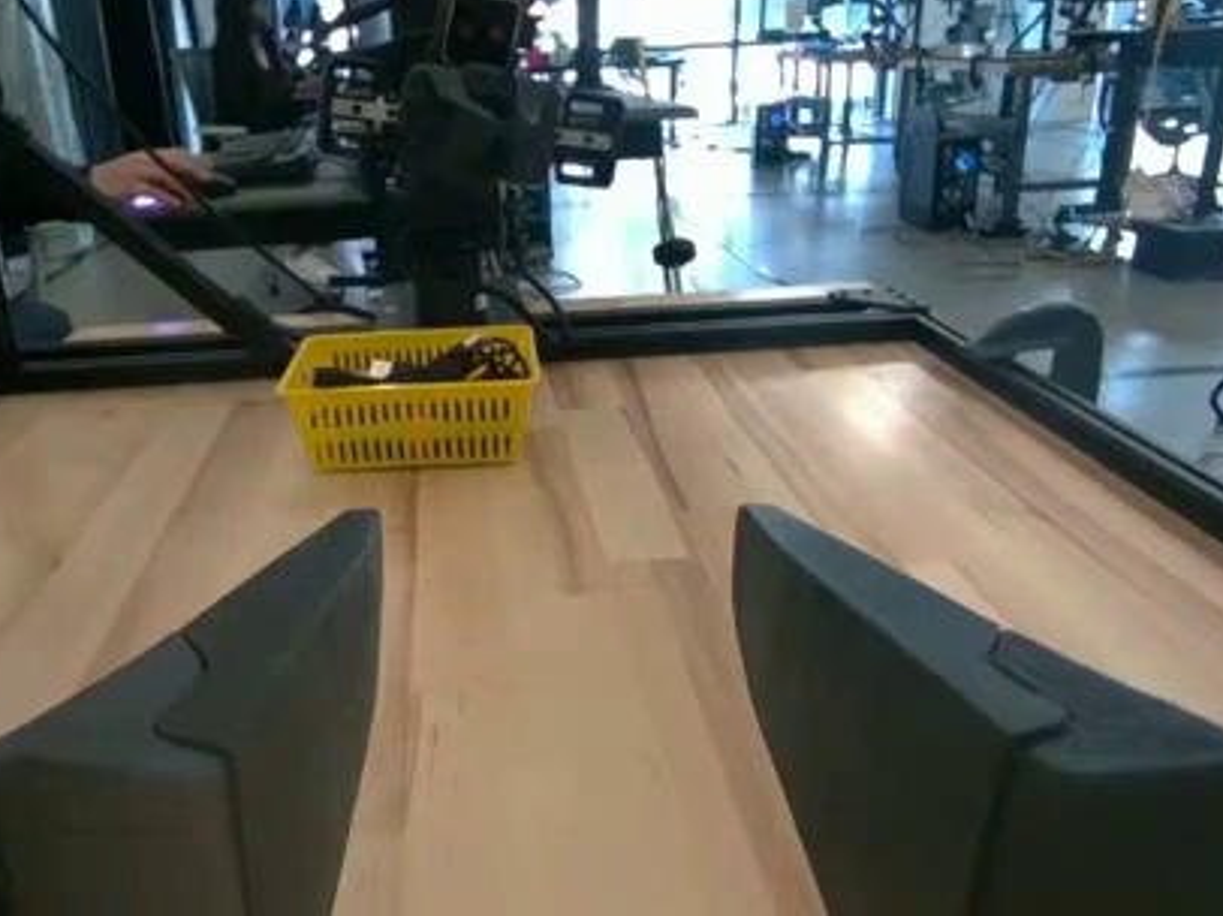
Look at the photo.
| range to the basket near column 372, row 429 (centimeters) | 57.5 |
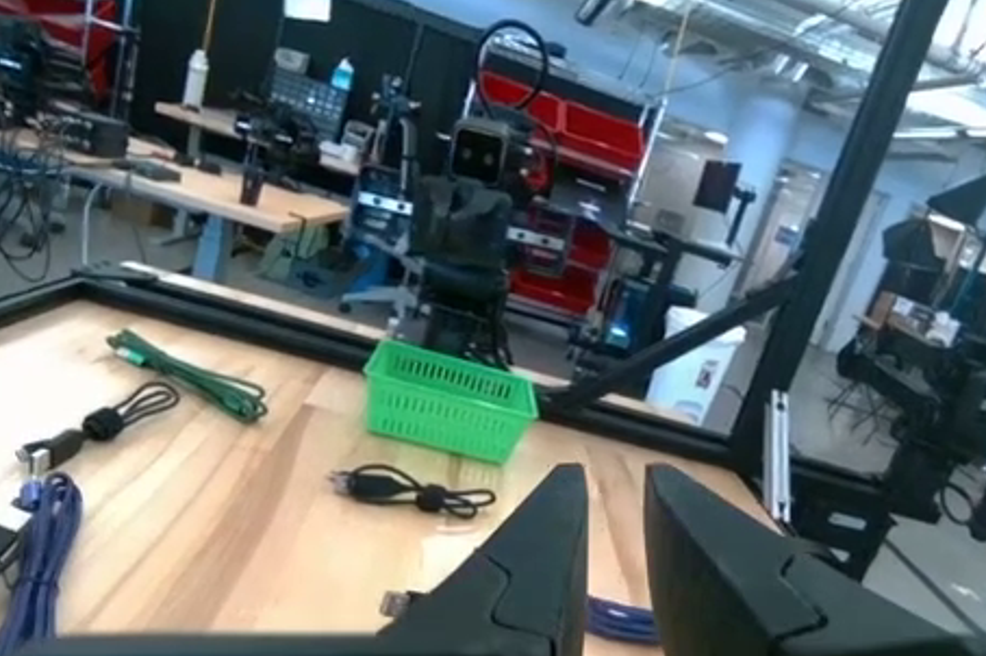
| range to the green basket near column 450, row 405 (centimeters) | 58.6 |
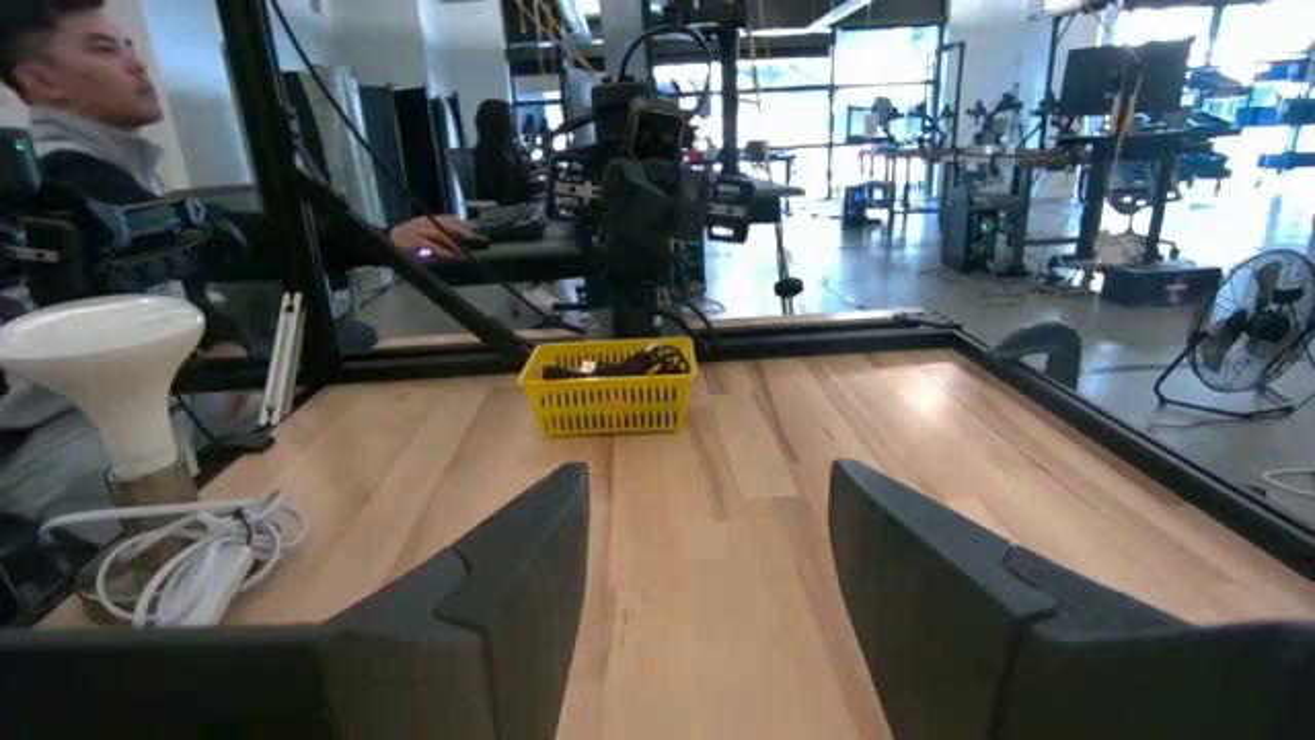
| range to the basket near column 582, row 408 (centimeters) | 57.5 |
